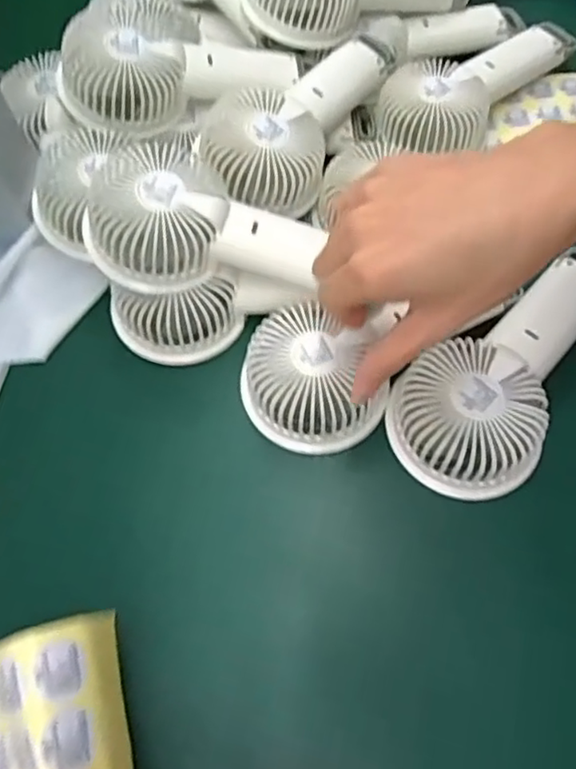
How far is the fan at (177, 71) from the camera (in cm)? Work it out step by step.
Opposite edges: (79, 14), (286, 90)
Actual size ≈ 15.8 cm
Size in the image = sqrt((286 - 79)^2 + (90 - 14)^2) = 221 px
Focal length ≈ 630 px
Depth = focal length * actual size / size in the image = 630 * 15.8 / 221 = 45.0 cm
